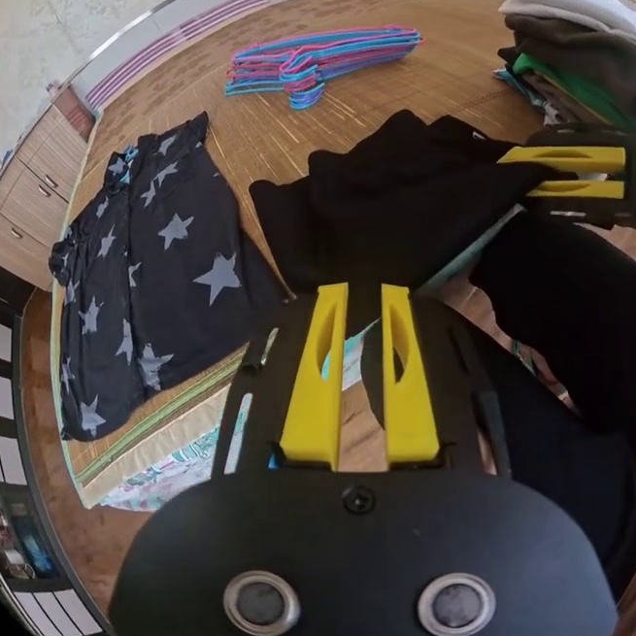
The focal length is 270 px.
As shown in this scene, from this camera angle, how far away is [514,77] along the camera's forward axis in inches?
10.49

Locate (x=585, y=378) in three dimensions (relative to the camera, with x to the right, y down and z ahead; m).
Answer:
(0.244, 0.067, 0.175)

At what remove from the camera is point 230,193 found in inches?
14.08

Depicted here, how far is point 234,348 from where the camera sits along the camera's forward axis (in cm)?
28.6

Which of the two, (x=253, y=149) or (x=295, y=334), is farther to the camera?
(x=253, y=149)

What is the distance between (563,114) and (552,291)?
0.282 m

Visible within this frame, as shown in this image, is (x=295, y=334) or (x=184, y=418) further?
(x=184, y=418)

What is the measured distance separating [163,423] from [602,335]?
1.498 ft

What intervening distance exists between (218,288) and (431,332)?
0.900ft

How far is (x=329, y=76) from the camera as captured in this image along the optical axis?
1.313ft

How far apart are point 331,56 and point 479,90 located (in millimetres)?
272

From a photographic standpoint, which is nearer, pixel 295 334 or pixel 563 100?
pixel 295 334

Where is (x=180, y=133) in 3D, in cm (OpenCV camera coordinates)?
(-31.0, -36.8, 46.3)

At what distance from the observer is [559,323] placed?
201mm

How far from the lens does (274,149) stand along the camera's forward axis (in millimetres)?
369

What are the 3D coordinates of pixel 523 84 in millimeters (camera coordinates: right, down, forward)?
(332, -390, 262)

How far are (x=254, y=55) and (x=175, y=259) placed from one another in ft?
1.472

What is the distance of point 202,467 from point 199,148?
53.3 centimetres

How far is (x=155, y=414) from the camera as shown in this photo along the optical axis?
0.295m

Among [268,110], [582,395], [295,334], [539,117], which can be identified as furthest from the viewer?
[268,110]

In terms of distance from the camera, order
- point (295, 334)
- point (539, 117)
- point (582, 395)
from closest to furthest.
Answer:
1. point (295, 334)
2. point (582, 395)
3. point (539, 117)

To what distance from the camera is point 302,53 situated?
34.0cm

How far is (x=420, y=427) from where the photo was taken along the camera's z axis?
2.58 inches
